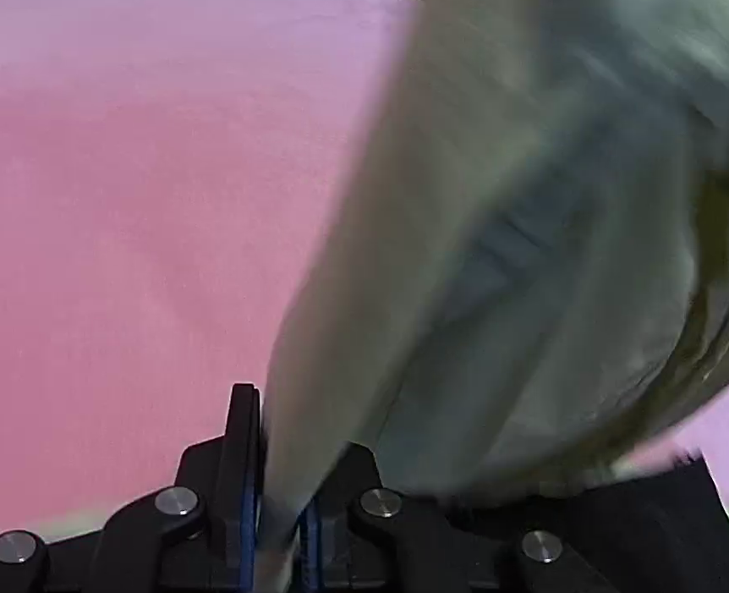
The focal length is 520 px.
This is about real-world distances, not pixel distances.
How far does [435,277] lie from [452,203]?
12mm

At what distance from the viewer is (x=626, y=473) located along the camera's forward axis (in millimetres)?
303

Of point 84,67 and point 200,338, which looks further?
point 84,67

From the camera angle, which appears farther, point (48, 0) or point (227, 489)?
point (48, 0)

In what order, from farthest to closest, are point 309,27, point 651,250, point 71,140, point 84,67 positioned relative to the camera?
point 309,27 > point 84,67 > point 71,140 > point 651,250

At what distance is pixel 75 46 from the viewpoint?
0.449 m

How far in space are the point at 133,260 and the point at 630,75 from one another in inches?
11.23

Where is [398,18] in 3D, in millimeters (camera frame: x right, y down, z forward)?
(88, -547, 932)

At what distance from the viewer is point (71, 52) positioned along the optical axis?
0.435 metres

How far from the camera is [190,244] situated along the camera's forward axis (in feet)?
1.047

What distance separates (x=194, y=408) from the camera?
24.5 cm

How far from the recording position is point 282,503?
0.292 ft

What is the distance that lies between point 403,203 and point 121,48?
1.767ft

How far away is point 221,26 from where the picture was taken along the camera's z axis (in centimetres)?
60.1

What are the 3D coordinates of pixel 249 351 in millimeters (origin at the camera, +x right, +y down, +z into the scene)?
(-63, 31, 281)

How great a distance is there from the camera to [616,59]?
0.076m

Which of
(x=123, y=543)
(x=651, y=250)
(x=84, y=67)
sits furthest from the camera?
(x=84, y=67)

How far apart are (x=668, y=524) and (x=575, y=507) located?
9.7 cm

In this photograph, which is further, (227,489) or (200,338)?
(200,338)

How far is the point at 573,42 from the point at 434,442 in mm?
95

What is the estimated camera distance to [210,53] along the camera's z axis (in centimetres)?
52.9

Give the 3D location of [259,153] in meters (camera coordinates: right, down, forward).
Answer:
(-0.086, -0.120, 0.418)

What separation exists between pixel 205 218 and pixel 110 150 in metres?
0.104
